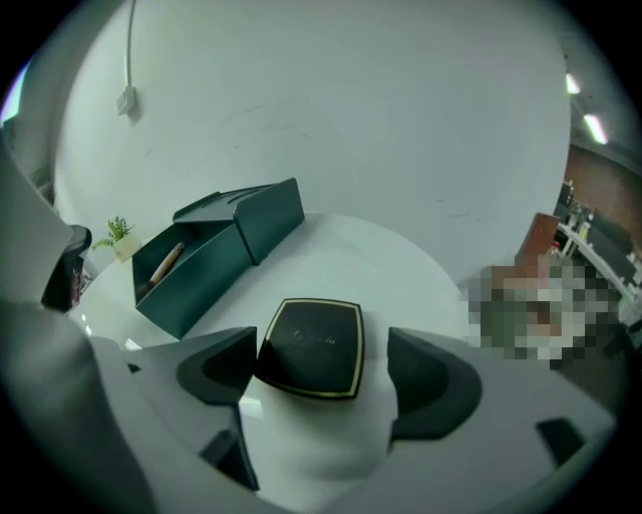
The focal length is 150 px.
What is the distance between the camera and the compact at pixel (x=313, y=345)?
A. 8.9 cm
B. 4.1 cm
A
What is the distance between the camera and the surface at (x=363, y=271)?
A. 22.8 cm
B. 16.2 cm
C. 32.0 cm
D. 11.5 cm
B
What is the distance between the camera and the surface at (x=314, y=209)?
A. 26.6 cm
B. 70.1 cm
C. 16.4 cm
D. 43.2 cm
D
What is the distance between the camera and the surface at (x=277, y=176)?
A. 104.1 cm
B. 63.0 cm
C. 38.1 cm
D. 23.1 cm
C
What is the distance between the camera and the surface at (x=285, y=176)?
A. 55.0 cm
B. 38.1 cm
B
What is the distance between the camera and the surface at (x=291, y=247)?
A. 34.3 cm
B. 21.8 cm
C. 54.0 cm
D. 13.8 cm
B
